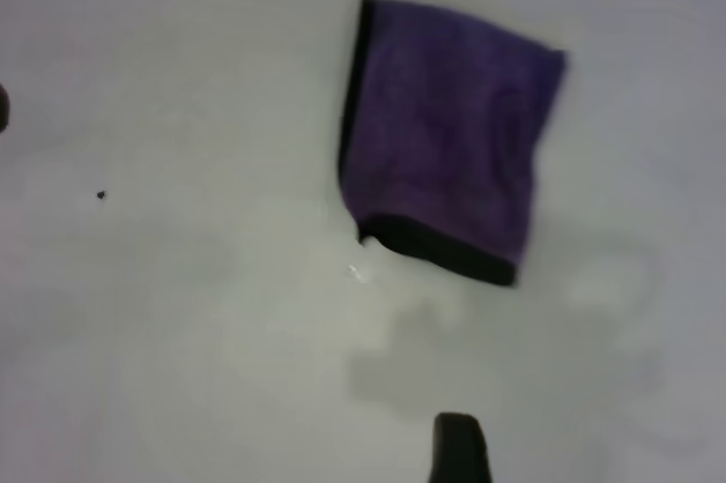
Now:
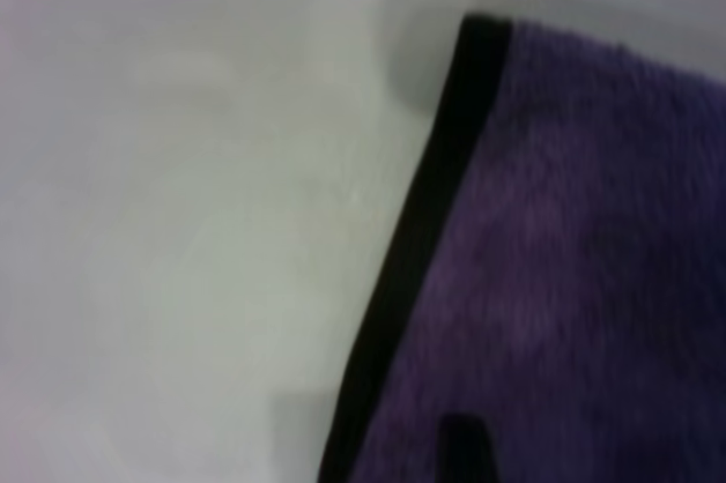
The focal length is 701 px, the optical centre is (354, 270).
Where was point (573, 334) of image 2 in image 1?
[411, 109]
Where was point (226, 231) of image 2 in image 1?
[281, 96]
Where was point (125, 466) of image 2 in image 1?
[250, 194]
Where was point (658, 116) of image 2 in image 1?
[425, 30]
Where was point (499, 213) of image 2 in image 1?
[378, 70]
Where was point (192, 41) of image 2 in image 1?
[263, 30]
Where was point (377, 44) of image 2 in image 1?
[328, 23]
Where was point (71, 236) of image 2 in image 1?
[223, 105]
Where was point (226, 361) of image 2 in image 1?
[285, 146]
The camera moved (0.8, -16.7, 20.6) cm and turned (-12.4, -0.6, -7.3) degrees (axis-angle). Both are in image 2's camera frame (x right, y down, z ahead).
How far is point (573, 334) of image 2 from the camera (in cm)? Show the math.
Same point in image 1: (411, 109)
Lens distortion: small
Corrected for the turn = (411, 109) rotated by (12.4, 0.6, 7.3) degrees = (455, -52)
Disparity in y = -52 - 334 = -386 px
Pixels from centre = -52 - 270 = -322 px
Depth = (focal length * move down - pixels from centre * move ahead) / disparity = (701 * (-16.7) - (-322) * 20.6) / (-386) = (-11706.7 - (-6633.2)) / (-386) = -5073.5 / (-386) = 13.1 cm
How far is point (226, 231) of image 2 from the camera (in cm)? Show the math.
Same point in image 1: (281, 96)
Lens distortion: small
Corrected for the turn = (281, 96) rotated by (12.4, 0.6, 7.3) degrees = (317, -85)
Disparity in y = -85 - 231 = -316 px
Pixels from centre = -85 - 270 = -355 px
Depth = (focal length * move down - pixels from centre * move ahead) / disparity = (701 * (-16.7) - (-355) * 20.6) / (-316) = (-11706.7 - (-7313)) / (-316) = -4393.7 / (-316) = 13.9 cm
